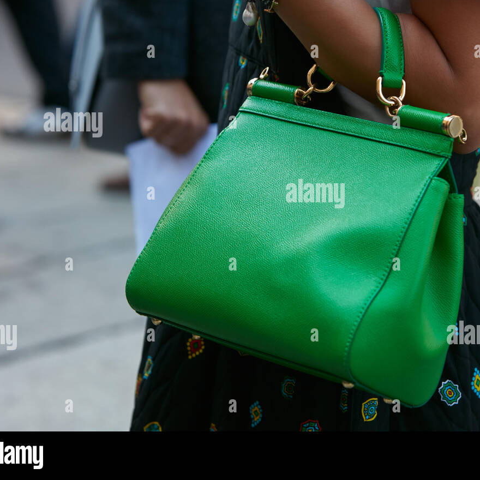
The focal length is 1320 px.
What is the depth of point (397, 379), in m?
1.050
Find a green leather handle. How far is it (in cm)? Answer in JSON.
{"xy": [391, 49], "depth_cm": 106.0}
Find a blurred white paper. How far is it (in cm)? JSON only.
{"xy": [159, 178], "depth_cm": 147.0}
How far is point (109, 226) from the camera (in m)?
2.826
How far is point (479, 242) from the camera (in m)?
1.234
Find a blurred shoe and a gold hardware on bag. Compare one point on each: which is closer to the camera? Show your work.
Blurred shoe: at (37, 125), depth ≈ 366.3 cm
Gold hardware on bag: at (312, 88), depth ≈ 110.4 cm
Depths: 110.4 < 366.3
Answer: gold hardware on bag
